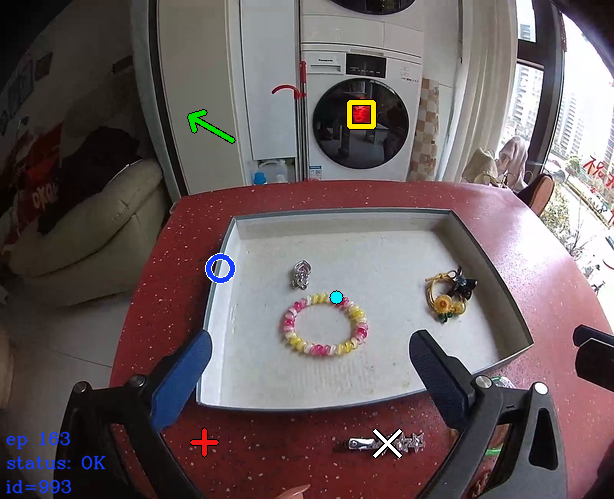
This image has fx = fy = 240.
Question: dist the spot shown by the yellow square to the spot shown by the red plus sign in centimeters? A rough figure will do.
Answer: 123 cm

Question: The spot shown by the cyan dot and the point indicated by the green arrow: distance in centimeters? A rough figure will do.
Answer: 84 cm

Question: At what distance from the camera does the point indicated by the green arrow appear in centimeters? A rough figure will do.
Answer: 65 cm

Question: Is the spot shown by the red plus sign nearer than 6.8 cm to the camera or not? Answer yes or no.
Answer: no

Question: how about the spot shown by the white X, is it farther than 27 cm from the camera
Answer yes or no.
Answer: no

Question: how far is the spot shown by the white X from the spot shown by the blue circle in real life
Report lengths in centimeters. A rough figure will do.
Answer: 21 cm

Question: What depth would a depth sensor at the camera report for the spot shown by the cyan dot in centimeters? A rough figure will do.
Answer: 22 cm

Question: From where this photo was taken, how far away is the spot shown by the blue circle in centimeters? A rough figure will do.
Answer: 22 cm

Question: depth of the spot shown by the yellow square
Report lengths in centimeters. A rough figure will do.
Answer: 96 cm

